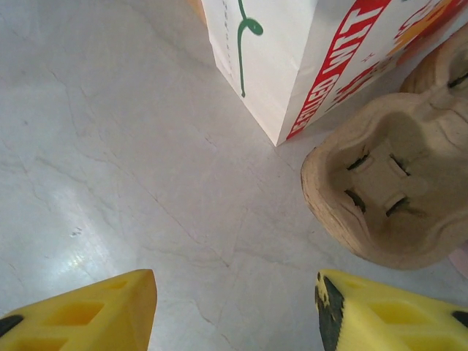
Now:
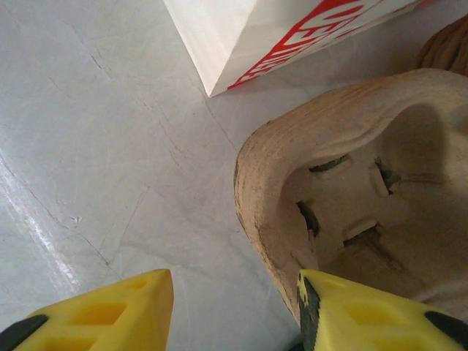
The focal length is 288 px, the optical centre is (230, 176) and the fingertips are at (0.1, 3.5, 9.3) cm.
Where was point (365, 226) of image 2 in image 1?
[397, 198]
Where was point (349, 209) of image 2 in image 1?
[382, 189]
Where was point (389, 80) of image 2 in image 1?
[370, 104]
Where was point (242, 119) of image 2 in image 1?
[299, 155]
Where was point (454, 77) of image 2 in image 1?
[404, 94]
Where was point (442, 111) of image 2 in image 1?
[409, 113]
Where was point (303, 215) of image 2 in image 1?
[351, 197]
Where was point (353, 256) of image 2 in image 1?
[395, 221]
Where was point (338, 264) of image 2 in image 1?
[385, 229]
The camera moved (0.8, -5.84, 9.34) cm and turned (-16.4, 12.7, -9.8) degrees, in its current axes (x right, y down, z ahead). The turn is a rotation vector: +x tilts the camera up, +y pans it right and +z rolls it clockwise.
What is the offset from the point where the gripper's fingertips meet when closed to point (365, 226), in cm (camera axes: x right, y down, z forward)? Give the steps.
Same point in image 1: (397, 198)
Lens distortion: small
With the camera's turn undone = (397, 198) rotated by (16.4, -12.7, 9.8) degrees = (322, 137)
Shift in y = 137 - 226 = -89 px
Pixels from centre = 137 - 176 = -39 px
Depth = (focal length * move down - pixels from centre * move ahead) / shift = (288 * (-5.84) - (-39) * 9.34) / (-89) = (-1681.92 - (-364.26)) / (-89) = -1317.66 / (-89) = 14.8 cm
Right of the camera = (x - centre x) * depth / focal length = (365 - 230) * 14.8 / 288 = 6.9 cm
Down from the camera = (y - centre y) * depth / focal length = (226 - 176) * 14.8 / 288 = 2.6 cm
From the fingertips = (right, down, depth) - fingertips = (6.9, 2.6, 14.8) - (0.1, 3.5, 9.3) = (6.8, -0.9, 5.5) cm
Is that point where the fingertips would close? no
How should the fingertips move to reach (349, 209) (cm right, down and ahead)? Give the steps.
Same point in image 1: (382, 189)
Lens distortion: small
With the camera's turn undone = (382, 189) rotated by (16.4, -12.7, 9.8) degrees = (312, 127)
Shift in y = 127 - 209 = -82 px
Pixels from centre = 127 - 176 = -49 px
Depth = (focal length * move down - pixels from centre * move ahead) / shift = (288 * (-5.84) - (-49) * 9.34) / (-82) = (-1681.92 - (-457.66)) / (-82) = -1224.26 / (-82) = 14.9 cm
Right of the camera = (x - centre x) * depth / focal length = (349 - 230) * 14.9 / 288 = 6.2 cm
Down from the camera = (y - centre y) * depth / focal length = (209 - 176) * 14.9 / 288 = 1.7 cm
From the fingertips = (right, down, depth) - fingertips = (6.2, 1.7, 14.9) - (0.1, 3.5, 9.3) = (6.1, -1.8, 5.6) cm
Is that point where the fingertips would close? no
